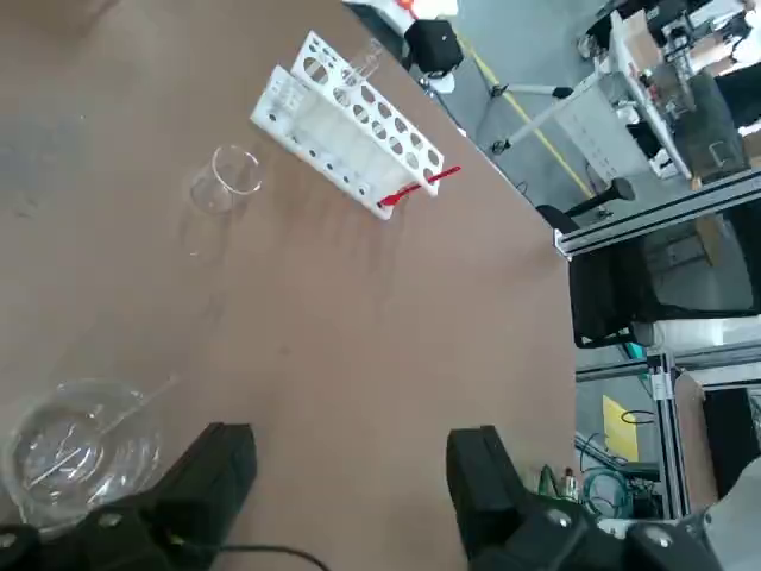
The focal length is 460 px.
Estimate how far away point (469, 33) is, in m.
2.775
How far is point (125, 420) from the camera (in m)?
0.361
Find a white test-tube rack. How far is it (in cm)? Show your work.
Location: (341, 130)
Edges: (275, 69), (402, 187)
Size in pixels = sqrt((402 - 275)^2 + (187 - 69)^2) = 173 px
Actual size ≈ 21.3 cm
Distance = focal length * actual size / size in pixels = 460 * 21.3 / 173 = 56.6 cm
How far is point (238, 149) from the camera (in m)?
0.502
